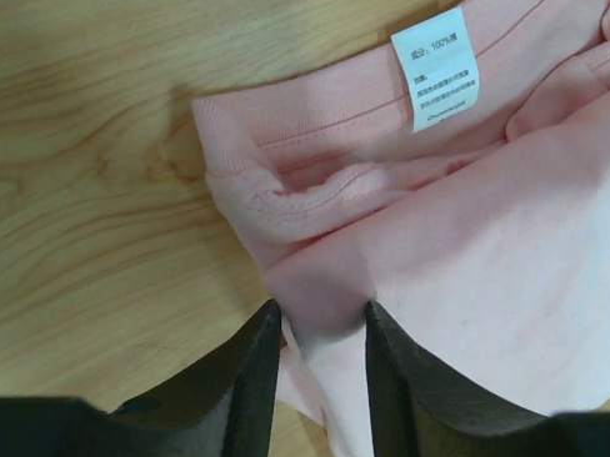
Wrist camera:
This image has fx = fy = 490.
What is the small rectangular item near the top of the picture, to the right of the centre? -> It is a white label with dark printing on it.
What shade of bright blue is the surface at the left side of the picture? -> It is light brown, not blue.
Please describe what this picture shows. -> A pale pink piece of folded fabric, apparently a garment, lies on a wooden surface with two dark gripper fingers at the bottom of the view.
Is the arm lined up on the salmon-pink t-shirt @ (518, 262), give or take 1 inch? Answer in JSON. -> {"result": false}
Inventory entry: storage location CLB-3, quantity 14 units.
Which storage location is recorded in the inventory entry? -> The recorded storage location is CLB-3.
